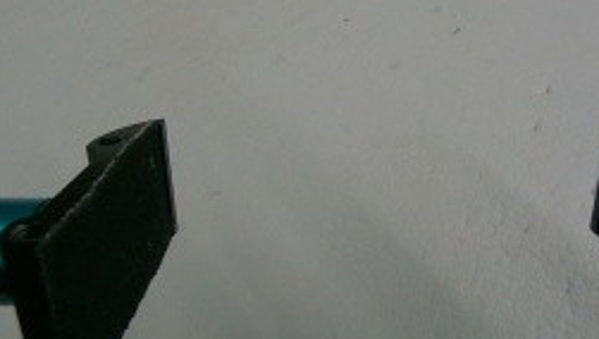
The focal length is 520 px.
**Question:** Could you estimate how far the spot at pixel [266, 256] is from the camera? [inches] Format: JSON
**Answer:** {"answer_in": 5.9}

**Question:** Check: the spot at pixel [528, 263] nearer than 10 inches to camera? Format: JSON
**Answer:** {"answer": true}

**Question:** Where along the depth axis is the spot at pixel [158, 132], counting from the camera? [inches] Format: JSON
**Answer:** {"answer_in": 3.9}

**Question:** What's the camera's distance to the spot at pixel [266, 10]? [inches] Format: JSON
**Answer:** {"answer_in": 8.3}

